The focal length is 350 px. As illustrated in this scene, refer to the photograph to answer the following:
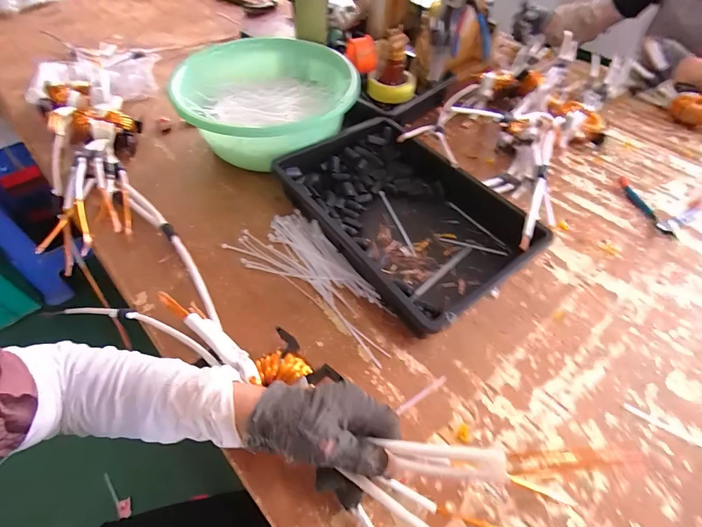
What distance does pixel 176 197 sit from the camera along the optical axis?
596 mm

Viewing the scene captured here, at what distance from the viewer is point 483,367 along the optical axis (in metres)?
0.43

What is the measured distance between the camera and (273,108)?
61.9 cm

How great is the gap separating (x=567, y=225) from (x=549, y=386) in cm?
29.8

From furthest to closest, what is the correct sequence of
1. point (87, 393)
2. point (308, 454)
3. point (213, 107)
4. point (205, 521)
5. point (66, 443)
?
1. point (66, 443)
2. point (213, 107)
3. point (205, 521)
4. point (87, 393)
5. point (308, 454)

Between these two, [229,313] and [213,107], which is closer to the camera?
[229,313]

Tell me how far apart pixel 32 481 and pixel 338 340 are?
40.24 inches

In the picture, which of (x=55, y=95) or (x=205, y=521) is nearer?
(x=205, y=521)

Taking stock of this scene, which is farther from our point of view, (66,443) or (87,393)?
(66,443)

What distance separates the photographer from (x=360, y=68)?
29.65 inches

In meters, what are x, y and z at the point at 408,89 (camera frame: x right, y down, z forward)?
(0.117, -0.355, 0.715)

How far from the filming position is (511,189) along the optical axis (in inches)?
23.03

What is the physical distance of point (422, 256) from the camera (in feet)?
1.71

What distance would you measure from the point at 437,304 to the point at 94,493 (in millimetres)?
1073

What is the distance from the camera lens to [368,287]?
1.576 ft

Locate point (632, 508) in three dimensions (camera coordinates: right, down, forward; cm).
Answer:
(27.6, 24.0, 34.3)

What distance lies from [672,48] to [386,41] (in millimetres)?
668

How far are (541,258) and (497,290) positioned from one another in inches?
4.02

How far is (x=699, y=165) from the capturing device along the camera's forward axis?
2.264 ft

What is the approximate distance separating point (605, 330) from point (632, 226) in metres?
0.23

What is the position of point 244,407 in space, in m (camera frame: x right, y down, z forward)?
(-0.087, 0.118, 0.288)

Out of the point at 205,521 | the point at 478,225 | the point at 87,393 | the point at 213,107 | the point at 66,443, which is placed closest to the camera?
the point at 87,393

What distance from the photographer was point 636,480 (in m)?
0.36
